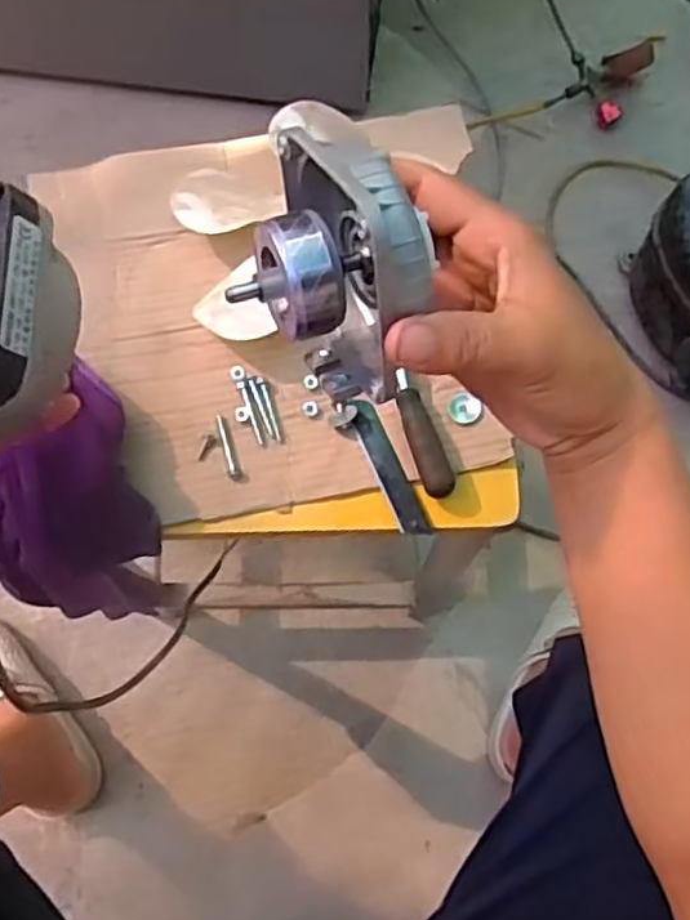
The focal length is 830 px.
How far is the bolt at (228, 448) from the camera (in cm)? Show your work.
Edges: (218, 415), (239, 482)
True size ~ 4.4 cm
Size in pixels = sqrt((239 - 218)**2 + (482 - 415)**2) = 70 px
Depth = focal length * true size / size in pixels = 830 * 4.4 / 70 = 52.2 cm
